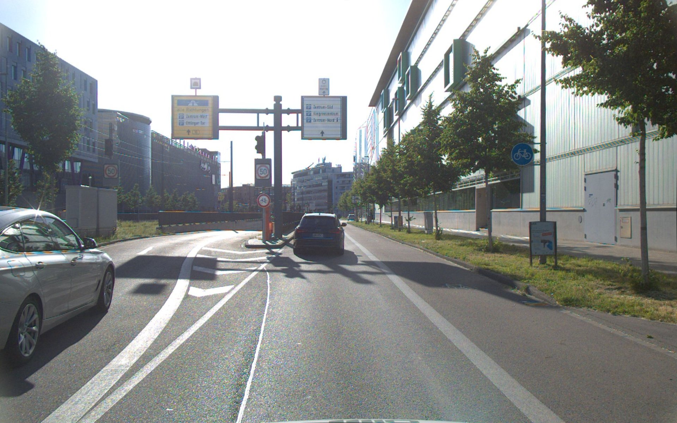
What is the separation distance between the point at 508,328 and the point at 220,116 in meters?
26.3

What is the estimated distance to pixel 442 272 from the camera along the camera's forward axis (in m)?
15.0

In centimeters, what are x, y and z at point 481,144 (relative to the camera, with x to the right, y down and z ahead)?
(486, -213, 2011)

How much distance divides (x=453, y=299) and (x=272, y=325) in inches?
159

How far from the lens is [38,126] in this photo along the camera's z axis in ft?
66.8

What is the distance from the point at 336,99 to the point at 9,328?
27.5 meters

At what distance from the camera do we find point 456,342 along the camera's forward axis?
6964 mm

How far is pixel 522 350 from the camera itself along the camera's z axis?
6563mm

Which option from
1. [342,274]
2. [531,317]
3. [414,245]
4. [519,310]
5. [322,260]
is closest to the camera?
[531,317]

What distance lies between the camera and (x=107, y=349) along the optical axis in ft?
20.5

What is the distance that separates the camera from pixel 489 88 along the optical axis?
20.2 m

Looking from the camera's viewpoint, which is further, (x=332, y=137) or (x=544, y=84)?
(x=332, y=137)

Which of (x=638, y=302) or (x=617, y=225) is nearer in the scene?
(x=638, y=302)

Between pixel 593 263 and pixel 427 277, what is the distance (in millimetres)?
4679

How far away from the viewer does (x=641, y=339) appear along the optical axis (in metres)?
7.31

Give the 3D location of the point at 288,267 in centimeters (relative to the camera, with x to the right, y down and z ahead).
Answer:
(-149, 153, 1544)

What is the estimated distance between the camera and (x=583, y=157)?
79.4 ft

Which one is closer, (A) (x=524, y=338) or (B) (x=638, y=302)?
(A) (x=524, y=338)

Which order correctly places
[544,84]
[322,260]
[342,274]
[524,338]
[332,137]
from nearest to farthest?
[524,338] → [342,274] → [544,84] → [322,260] → [332,137]

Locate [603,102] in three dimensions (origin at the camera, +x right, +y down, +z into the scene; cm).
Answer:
(452, -175, 991)

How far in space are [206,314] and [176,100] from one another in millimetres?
25134

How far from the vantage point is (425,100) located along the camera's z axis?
30.3 metres

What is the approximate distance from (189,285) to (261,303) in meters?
2.52
